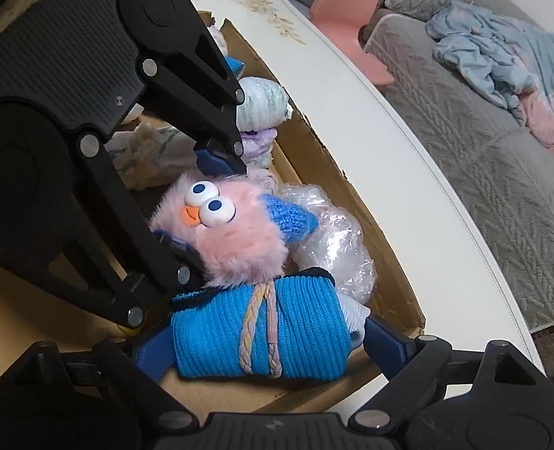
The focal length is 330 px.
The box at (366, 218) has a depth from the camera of 19 cm.
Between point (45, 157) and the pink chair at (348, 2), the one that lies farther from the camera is the pink chair at (348, 2).
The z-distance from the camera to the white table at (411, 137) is 35 cm.
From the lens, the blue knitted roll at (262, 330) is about 12 cm away.
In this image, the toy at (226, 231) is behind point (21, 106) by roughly 7 cm.
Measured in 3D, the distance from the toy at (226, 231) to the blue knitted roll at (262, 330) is 4 cm.
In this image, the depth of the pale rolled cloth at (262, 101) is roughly 18 cm.
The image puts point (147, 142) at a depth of 17 cm.
